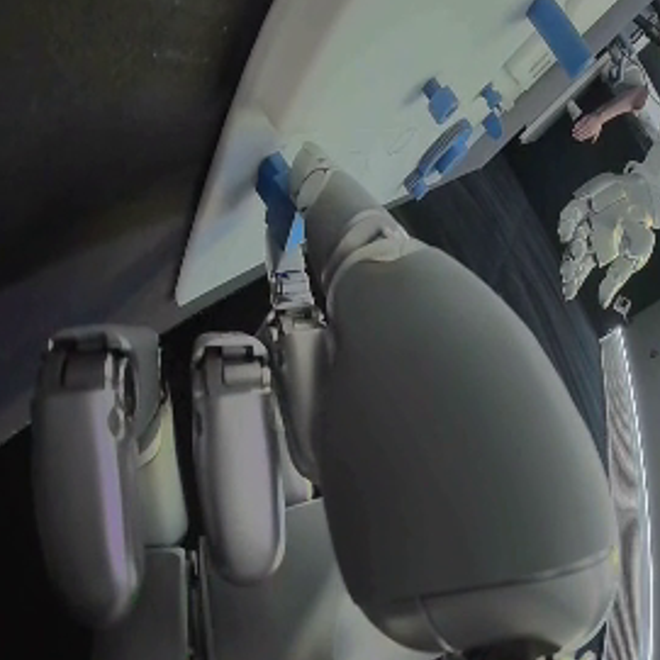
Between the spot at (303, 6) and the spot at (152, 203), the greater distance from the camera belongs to the spot at (152, 203).
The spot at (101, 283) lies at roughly 11.6 centimeters from the camera.
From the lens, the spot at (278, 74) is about 7.9 centimeters away.
